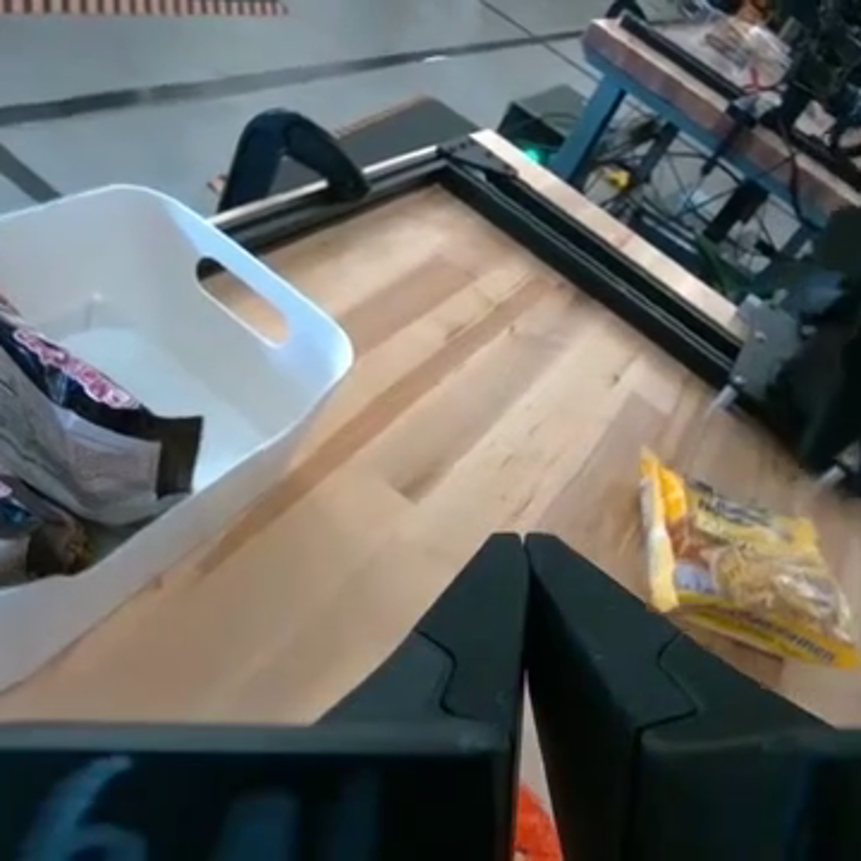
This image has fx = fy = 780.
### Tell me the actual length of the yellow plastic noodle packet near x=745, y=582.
Maybe 5.4 inches.

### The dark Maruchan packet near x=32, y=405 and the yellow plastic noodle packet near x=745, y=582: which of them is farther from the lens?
The yellow plastic noodle packet.

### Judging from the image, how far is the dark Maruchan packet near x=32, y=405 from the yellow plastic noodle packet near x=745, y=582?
14.1 inches or so.

